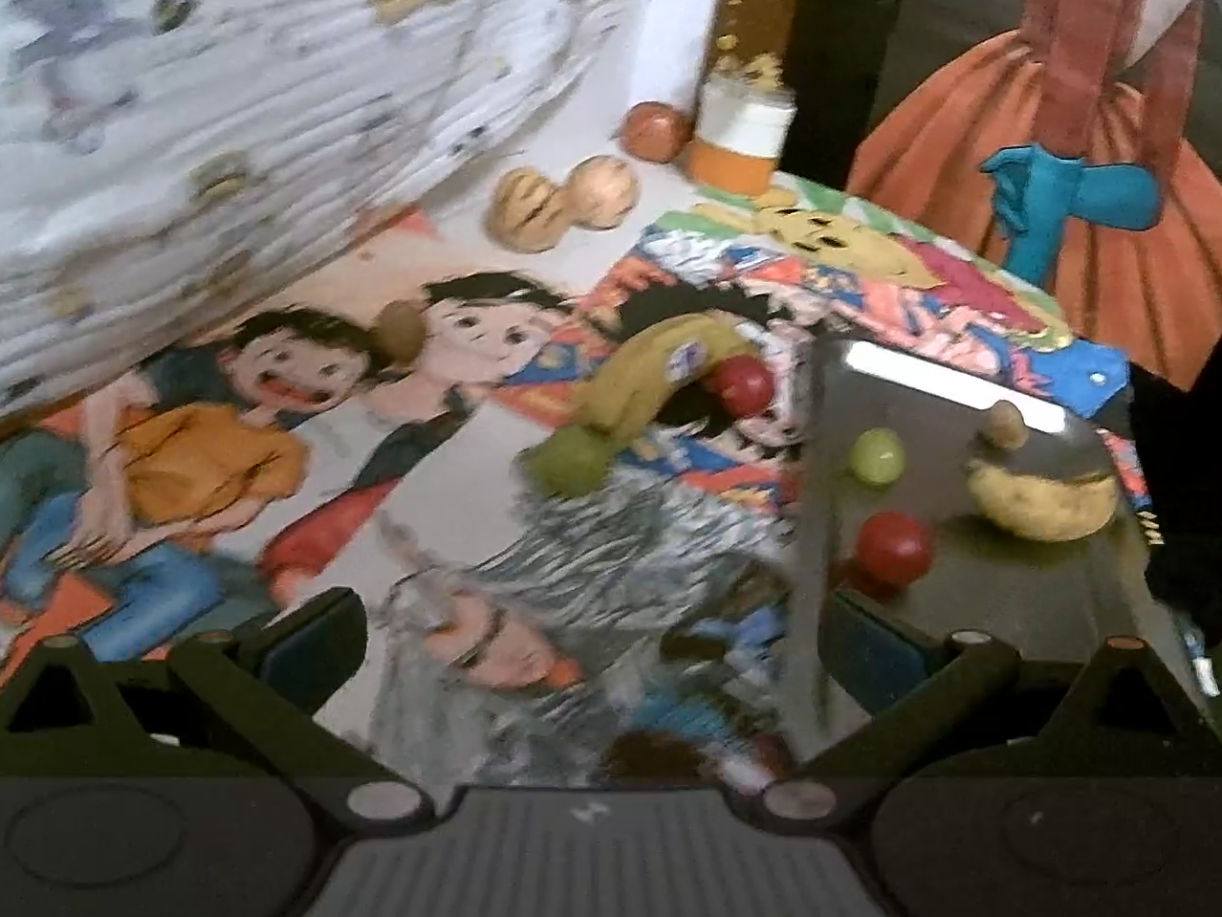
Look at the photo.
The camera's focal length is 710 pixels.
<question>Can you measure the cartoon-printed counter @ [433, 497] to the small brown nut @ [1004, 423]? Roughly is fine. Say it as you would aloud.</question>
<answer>twelve inches</answer>
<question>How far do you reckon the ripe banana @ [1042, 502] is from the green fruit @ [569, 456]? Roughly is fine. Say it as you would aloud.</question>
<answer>nine inches</answer>
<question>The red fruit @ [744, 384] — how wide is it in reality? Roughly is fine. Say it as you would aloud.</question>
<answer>one inch</answer>
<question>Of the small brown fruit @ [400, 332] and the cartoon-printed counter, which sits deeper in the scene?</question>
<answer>the small brown fruit</answer>
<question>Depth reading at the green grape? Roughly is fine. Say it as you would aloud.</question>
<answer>twelve inches</answer>
